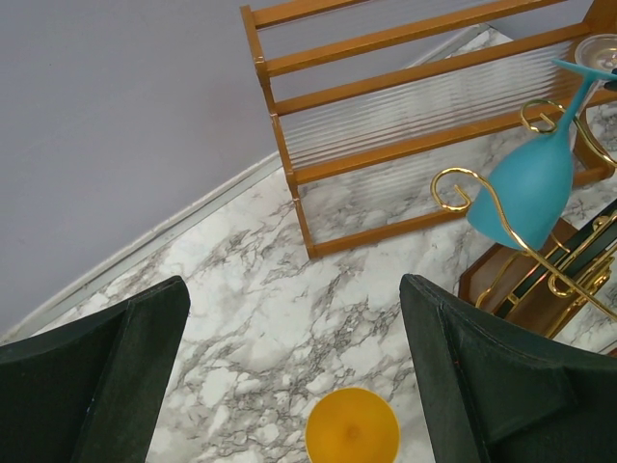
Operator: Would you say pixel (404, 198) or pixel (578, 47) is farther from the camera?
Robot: pixel (404, 198)
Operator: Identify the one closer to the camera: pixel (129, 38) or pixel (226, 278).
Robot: pixel (129, 38)
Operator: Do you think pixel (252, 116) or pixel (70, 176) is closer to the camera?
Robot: pixel (70, 176)
